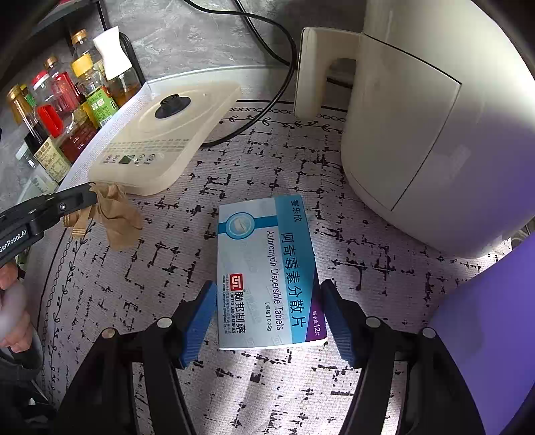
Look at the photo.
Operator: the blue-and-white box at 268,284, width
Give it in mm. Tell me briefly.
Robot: For the blue-and-white box at 268,284, the width is 61 millimeters.
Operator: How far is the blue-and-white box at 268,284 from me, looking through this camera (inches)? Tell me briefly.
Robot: The distance between the lens and the blue-and-white box at 268,284 is 4.7 inches.
